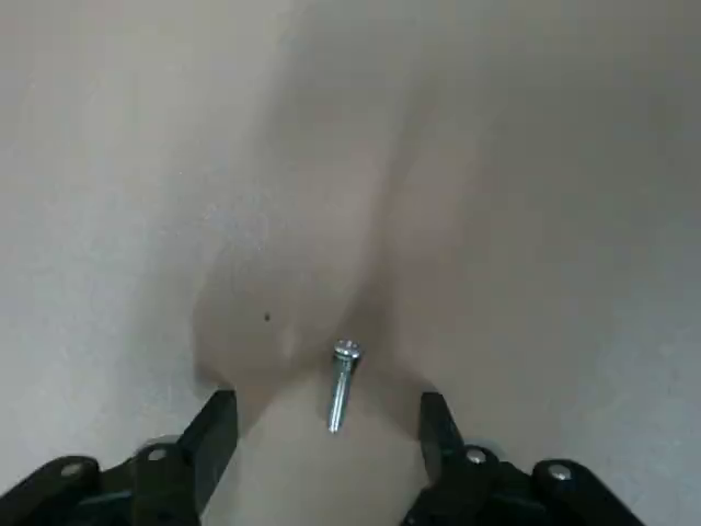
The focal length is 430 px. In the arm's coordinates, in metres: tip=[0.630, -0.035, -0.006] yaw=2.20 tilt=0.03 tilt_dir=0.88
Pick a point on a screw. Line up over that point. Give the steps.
Screw: at (342, 386)
Spot straight below the gripper: (329, 406)
Gap right in the image: about 0.005 m
Gap up in the image: about 0.010 m
Image right, in the arm's axes = (cos(yaw), sin(yaw)) = (cos(2.20), sin(2.20)) = (-0.589, 0.808)
Image up, in the arm's axes = (-sin(yaw), cos(yaw)) = (-0.808, -0.589)
Move = gap right * image right + gap up * image up = 0.005 * (-0.589, 0.808) + 0.010 * (-0.808, -0.589) = (-0.011, -0.002) m
New position = tip + move = (0.630, -0.035) + (-0.011, -0.002) = (0.619, -0.037) m
Distance to move = sqrt((-0.011)^2 + (-0.002)^2) = 0.011 m
Lined up already (within 0.02 m)? 0.011 < 0.02, so yes
